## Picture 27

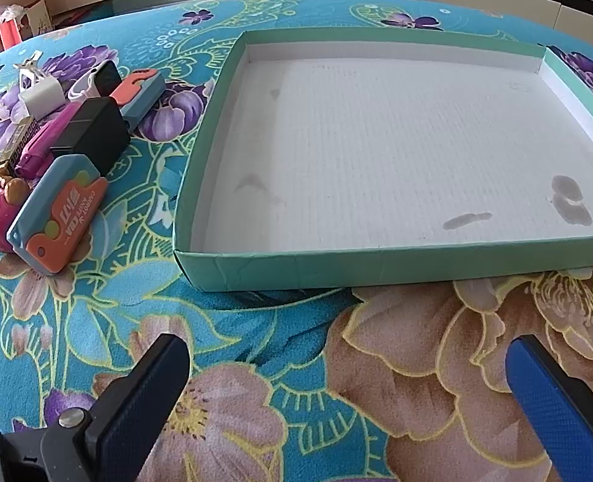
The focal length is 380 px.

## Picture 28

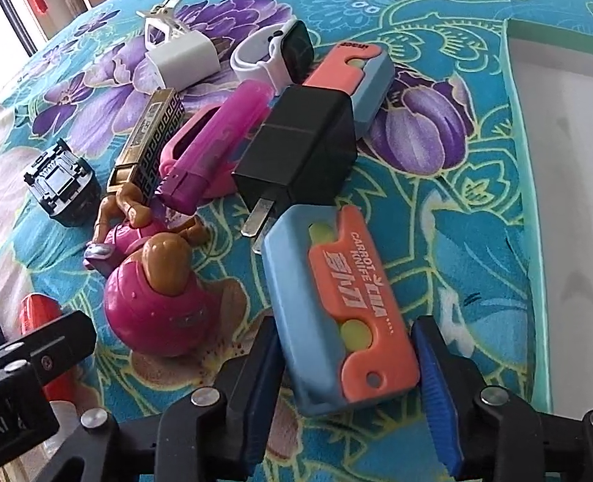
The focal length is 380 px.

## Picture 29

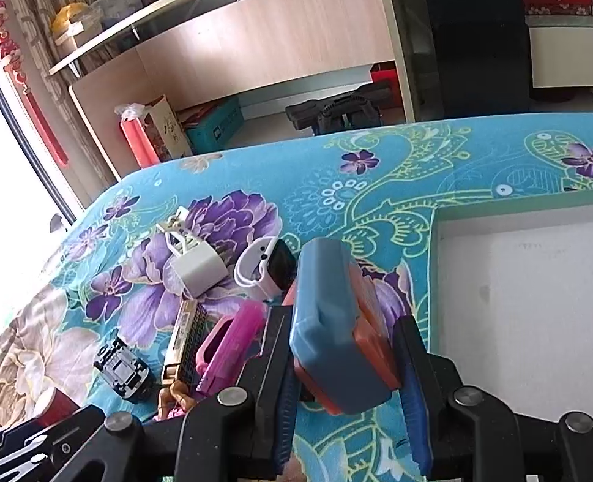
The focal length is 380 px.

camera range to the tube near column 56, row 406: 154mm
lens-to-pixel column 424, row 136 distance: 386mm
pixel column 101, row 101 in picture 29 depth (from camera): 1359mm
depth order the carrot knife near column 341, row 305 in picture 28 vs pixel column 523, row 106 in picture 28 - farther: Pixel column 523, row 106 in picture 28
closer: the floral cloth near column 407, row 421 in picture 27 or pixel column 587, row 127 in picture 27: The floral cloth near column 407, row 421 in picture 27
